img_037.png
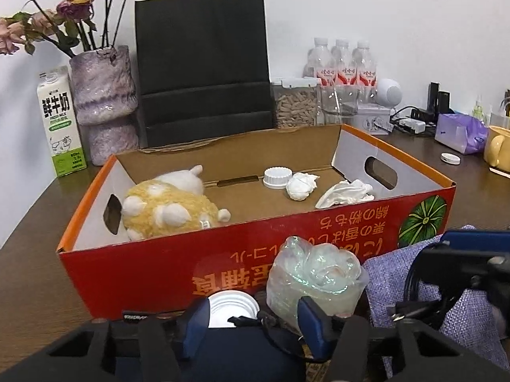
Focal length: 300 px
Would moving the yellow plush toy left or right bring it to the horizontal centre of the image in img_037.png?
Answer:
right
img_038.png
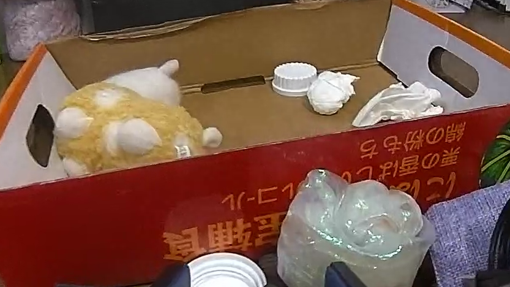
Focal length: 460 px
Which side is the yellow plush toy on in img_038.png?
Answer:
left
